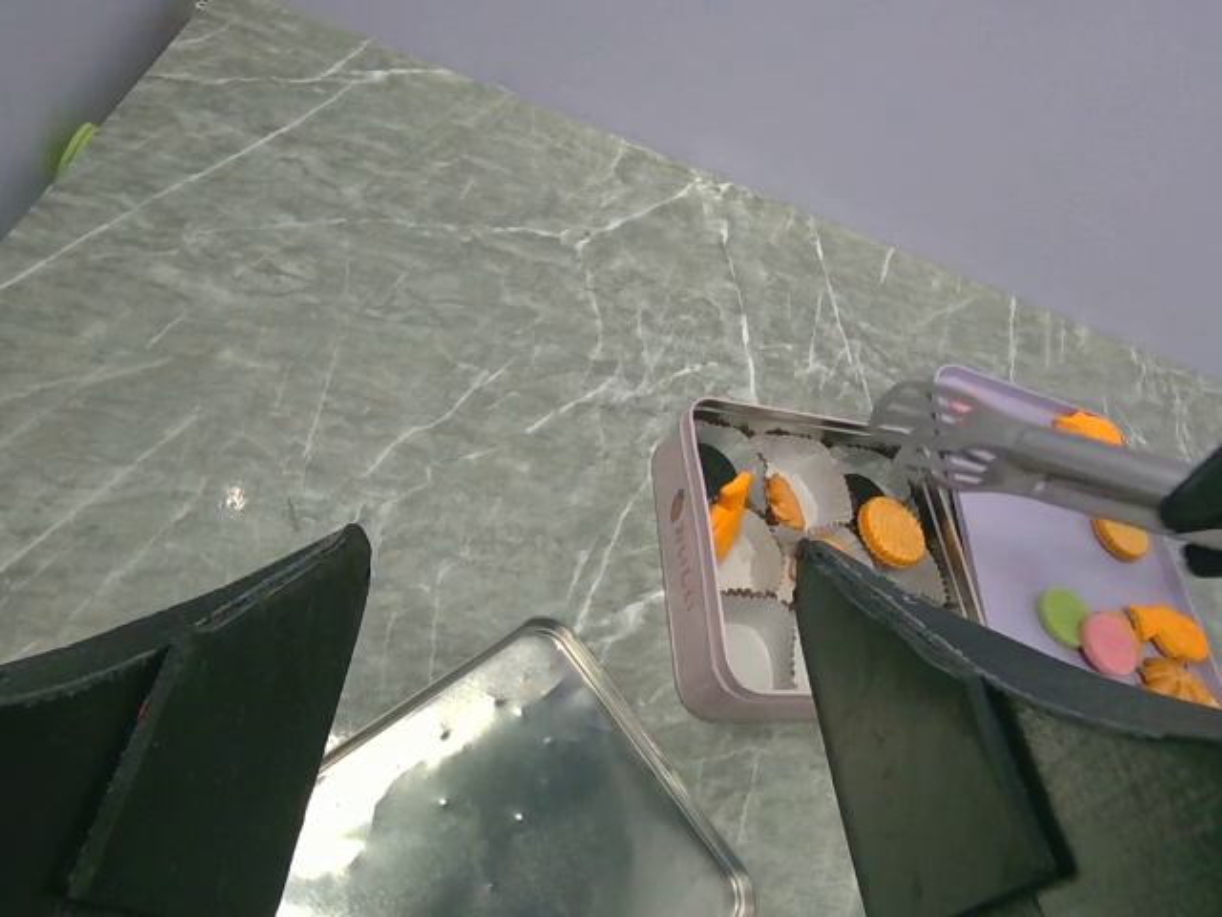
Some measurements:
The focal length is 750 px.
### How many centimetres is the tin lid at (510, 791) from the camera along each axis? The axes are x right, y up, z backward; give signed x, y, z.
-4.7, -15.9, -35.9

